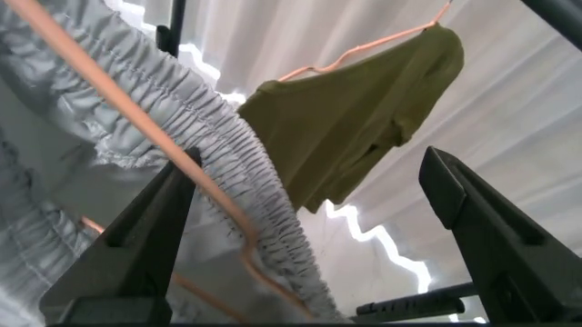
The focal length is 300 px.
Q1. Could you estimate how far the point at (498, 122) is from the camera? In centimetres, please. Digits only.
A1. 87.9

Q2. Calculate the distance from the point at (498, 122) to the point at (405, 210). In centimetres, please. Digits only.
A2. 52.9

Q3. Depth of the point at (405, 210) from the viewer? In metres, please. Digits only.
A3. 1.270

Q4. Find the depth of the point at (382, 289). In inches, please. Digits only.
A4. 52.3

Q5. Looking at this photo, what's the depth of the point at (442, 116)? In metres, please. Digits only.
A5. 0.964

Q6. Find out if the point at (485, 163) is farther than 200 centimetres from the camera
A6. no

